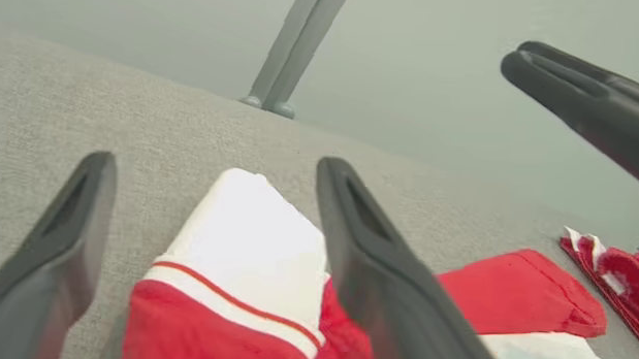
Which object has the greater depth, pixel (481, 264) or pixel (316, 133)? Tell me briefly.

Pixel (316, 133) lies farther out.

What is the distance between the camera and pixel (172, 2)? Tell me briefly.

Estimated at 637 millimeters.

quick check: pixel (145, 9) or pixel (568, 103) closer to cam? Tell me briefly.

The closer one is pixel (568, 103).

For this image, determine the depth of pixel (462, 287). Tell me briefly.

Roughly 352 millimeters from the viewpoint.

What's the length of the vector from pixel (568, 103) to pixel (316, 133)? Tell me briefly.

Just about 316 millimeters.

